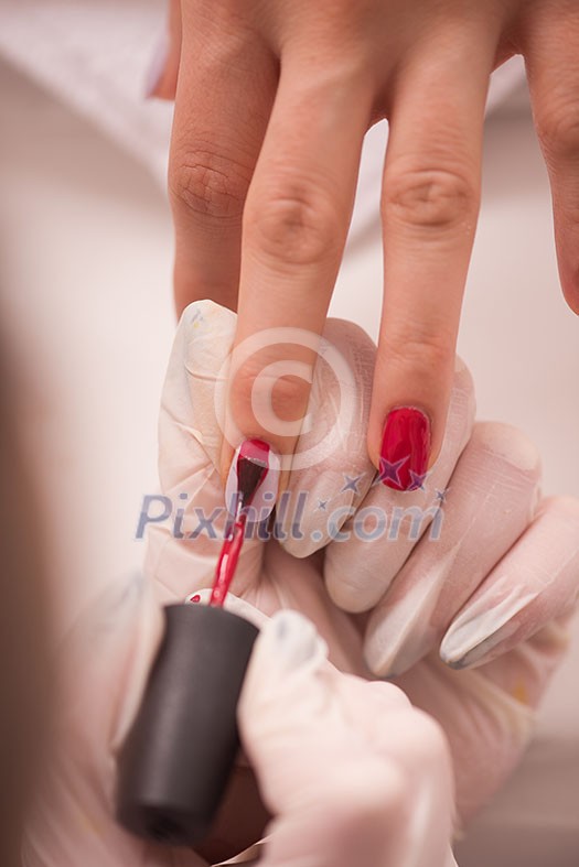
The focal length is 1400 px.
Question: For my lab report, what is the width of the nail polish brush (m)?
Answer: 0.013 meters

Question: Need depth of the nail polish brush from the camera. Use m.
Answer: 0.204 meters

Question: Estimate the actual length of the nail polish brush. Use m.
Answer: 0.060 meters

